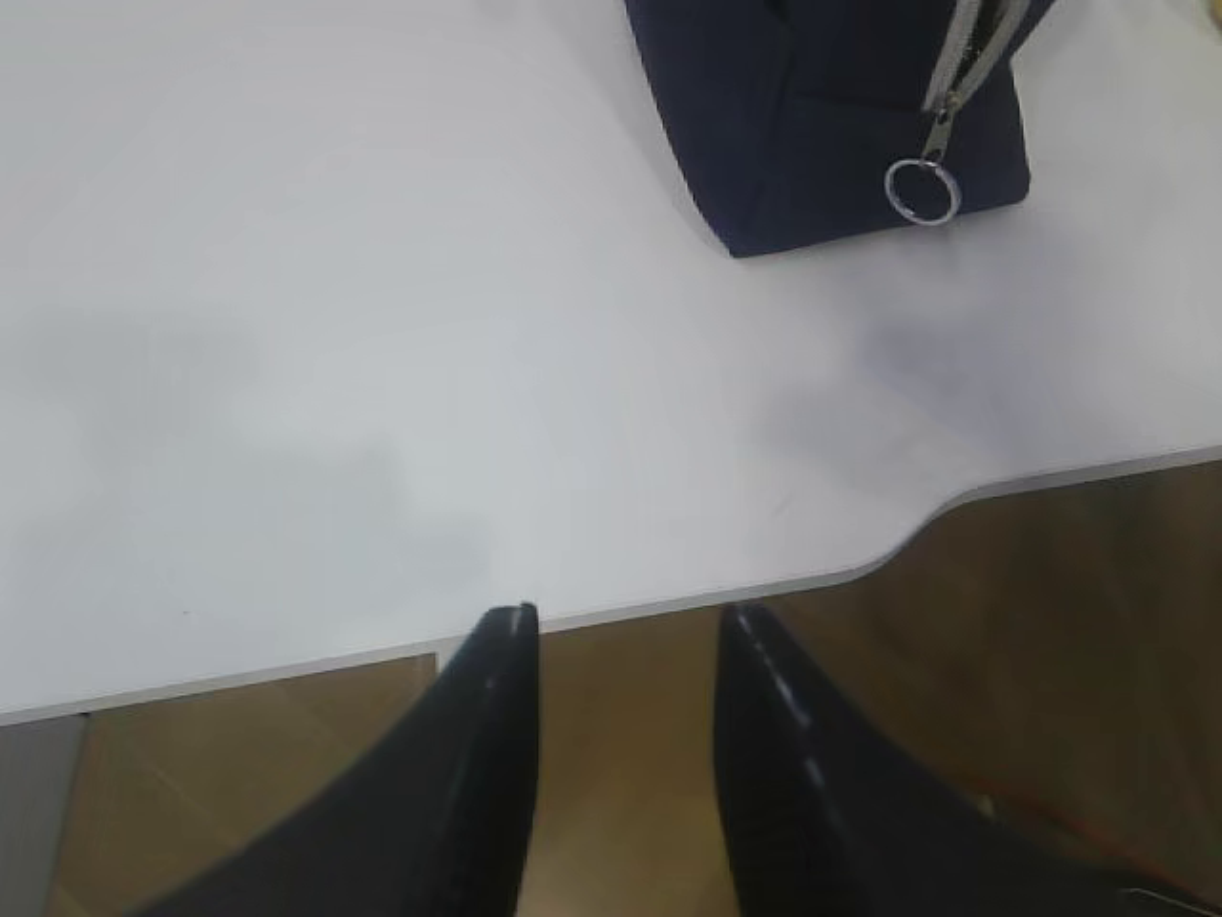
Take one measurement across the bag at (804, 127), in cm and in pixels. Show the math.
Physical size: about 15.3 cm
Edges: (665, 127), (1022, 127)
Size in pixels = 1022 - 665 = 357 px
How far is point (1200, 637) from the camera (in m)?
1.103
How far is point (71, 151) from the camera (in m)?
0.484
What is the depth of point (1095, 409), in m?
0.381
